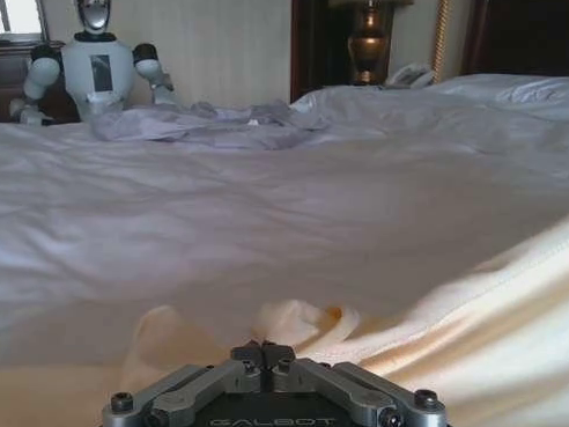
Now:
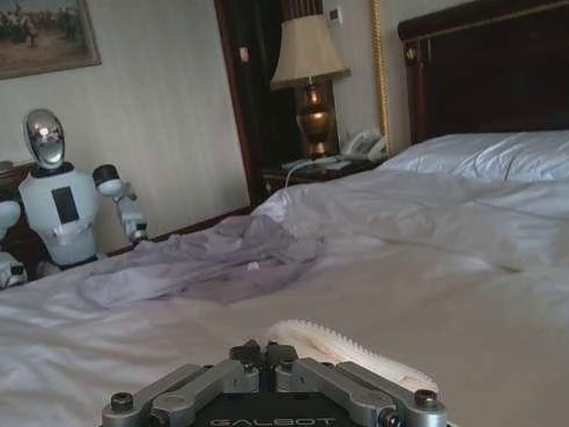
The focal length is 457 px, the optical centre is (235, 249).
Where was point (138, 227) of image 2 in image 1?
hidden
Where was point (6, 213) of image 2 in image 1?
[45, 70]
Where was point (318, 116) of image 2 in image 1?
[371, 41]
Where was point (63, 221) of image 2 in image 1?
[97, 89]
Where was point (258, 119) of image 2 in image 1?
[314, 47]
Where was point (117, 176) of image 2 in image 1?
[156, 57]
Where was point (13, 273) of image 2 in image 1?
[42, 125]
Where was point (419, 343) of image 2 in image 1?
[378, 181]
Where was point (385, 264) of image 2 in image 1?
[379, 142]
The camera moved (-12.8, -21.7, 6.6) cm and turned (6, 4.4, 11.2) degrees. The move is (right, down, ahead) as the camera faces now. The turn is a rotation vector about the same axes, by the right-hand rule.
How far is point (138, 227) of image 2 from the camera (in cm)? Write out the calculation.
Match in image 1: hidden, so can't triangulate
Estimated depth ≈ 194.1 cm
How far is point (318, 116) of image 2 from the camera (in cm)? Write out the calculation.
Match in image 1: (371, 41)
Lens distortion: small
Corrected for the turn = (371, 41) rotated by (-6, -4.4, -11.2) degrees = (293, 81)
Disparity in y = 81 - 116 = -35 px
Pixels from centre = 81 - 249 = -168 px
Depth = (focal length × move down - pixels from centre × move ahead) / disparity = (457 × (-21.7) - (-168) × 6.6) / (-35) = (-9916.9 - (-1108.8)) / (-35) = -8808.1 / (-35) = 251.7 cm
